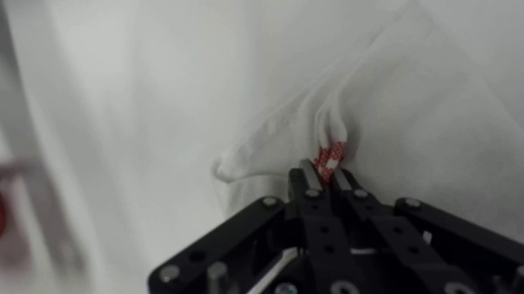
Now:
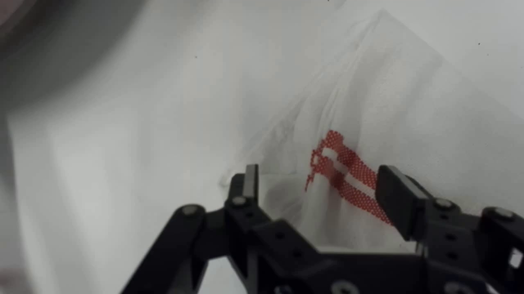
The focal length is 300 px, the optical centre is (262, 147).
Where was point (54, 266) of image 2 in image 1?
[69, 153]
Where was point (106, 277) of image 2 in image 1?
[123, 169]
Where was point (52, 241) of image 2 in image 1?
[63, 127]
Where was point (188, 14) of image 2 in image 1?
out of view
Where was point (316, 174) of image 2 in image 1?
moved
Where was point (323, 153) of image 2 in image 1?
moved
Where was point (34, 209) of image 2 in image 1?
[39, 91]
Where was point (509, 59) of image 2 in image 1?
out of view
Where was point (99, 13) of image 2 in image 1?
out of view
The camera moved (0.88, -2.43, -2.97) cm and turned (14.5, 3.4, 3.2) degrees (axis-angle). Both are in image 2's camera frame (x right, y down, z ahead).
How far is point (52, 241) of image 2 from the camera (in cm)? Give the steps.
In image 1: (63, 127)
Lens distortion: small
Corrected for the turn = (63, 127) rotated by (-14.5, -3.4, -3.2) degrees = (33, 217)
Shift in y = 217 − 241 = -24 px
Pixels from centre = 217 − 147 = 70 px
Depth = (focal length × move down − pixels from centre × move ahead) ÷ shift = (300 × (-2.43) − 70 × (-2.97)) ÷ (-24) = (-729 − (-207.9)) ÷ (-24) = -521.1 ÷ (-24) = 21.7 cm
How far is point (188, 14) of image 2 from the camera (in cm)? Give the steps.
In image 1: out of view, so can't triangulate
Depth ≈ 19.2 cm
